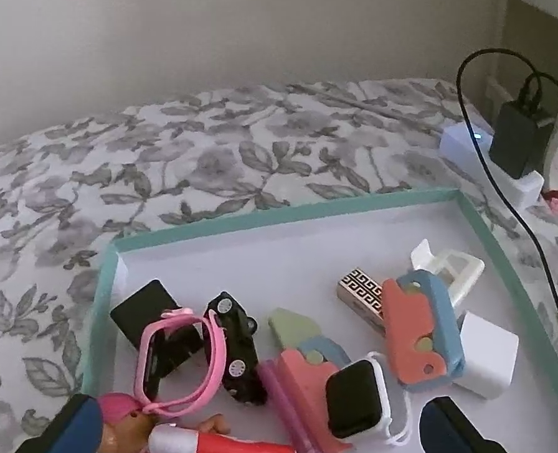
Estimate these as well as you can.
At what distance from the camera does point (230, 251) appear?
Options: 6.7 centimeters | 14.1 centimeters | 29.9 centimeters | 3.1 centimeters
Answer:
29.9 centimeters
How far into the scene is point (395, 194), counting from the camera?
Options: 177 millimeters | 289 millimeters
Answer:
289 millimeters
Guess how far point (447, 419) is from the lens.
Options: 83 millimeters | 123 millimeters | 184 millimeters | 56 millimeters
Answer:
83 millimeters
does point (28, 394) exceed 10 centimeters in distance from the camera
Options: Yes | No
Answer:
Yes
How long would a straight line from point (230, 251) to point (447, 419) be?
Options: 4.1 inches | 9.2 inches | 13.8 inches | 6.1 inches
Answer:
9.2 inches
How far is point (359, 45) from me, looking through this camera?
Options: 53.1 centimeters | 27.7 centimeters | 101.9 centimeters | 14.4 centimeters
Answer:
53.1 centimeters
